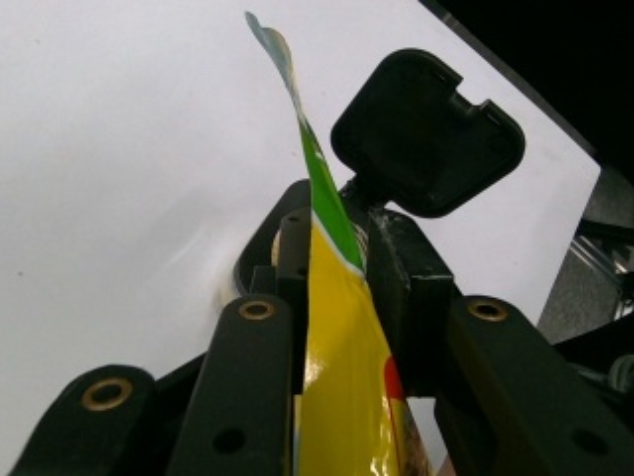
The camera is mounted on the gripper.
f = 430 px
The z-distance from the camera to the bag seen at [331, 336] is 8.2 centimeters.
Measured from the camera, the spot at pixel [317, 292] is 8.8 centimeters away.
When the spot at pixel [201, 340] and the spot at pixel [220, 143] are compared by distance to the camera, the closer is the spot at pixel [201, 340].
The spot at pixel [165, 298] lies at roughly 26.0 centimeters from the camera.
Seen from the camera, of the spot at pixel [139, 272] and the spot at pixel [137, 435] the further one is the spot at pixel [139, 272].
